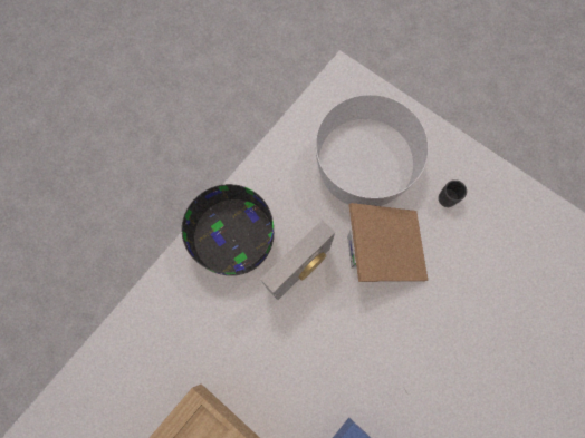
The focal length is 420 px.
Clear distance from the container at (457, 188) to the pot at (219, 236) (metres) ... 0.251
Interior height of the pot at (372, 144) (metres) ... 0.057
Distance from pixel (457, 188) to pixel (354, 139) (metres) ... 0.173
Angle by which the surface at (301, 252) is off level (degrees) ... 1
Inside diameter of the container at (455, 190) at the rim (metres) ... 0.028
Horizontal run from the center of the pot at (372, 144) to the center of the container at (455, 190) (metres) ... 0.137
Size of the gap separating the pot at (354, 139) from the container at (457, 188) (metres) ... 0.042
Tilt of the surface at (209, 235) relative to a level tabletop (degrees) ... 0
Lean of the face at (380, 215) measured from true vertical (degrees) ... 59
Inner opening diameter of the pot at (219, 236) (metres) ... 0.122
